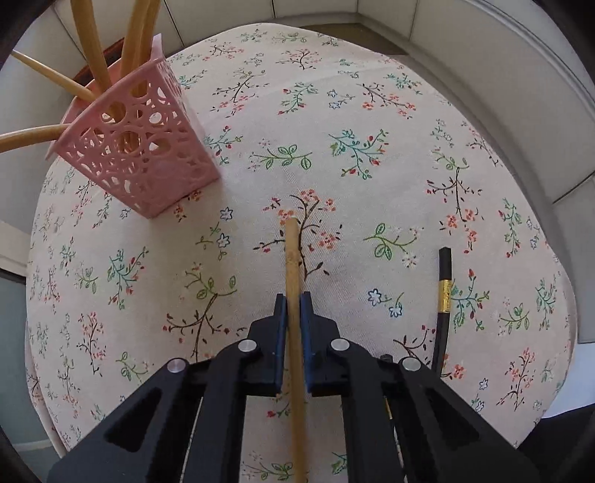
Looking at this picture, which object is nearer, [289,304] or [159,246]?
[289,304]

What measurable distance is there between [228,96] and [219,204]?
0.127 metres

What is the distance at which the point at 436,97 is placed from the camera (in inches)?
6.67

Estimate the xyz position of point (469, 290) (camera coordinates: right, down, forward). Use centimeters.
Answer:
(11.8, 3.0, 11.8)

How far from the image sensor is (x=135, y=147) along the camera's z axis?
0.316 ft

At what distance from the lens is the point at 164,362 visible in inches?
4.78

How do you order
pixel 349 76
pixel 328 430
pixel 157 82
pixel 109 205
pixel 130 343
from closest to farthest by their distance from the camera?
pixel 157 82 < pixel 328 430 < pixel 130 343 < pixel 109 205 < pixel 349 76

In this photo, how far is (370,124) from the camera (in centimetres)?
16.1

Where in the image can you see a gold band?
[444, 294]

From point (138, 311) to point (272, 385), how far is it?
0.125m

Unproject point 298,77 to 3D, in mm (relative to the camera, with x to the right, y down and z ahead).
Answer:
(5, -172, 188)

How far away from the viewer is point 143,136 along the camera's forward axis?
0.091m

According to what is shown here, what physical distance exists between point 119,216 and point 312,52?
0.278m

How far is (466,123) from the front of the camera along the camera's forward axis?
0.158 metres

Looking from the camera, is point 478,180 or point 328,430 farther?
point 478,180

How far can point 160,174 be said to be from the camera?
4.81 inches

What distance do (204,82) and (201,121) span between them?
7.2 cm

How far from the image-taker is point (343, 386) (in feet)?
0.217
